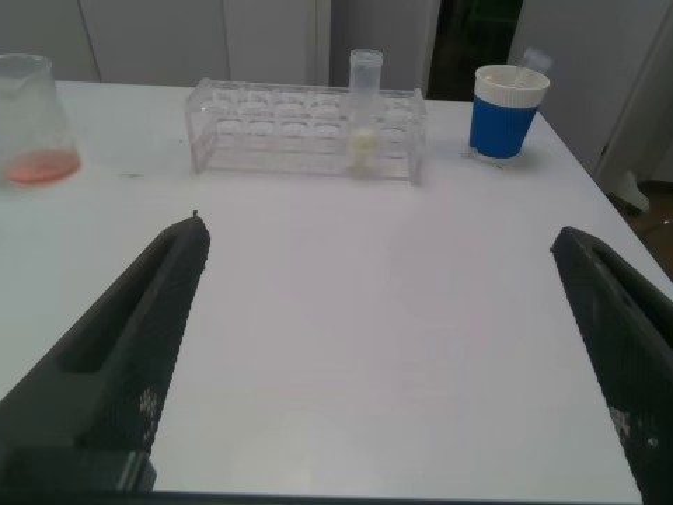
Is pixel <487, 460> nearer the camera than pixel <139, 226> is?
yes

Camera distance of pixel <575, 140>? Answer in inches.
60.9

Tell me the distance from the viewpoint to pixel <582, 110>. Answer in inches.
58.2

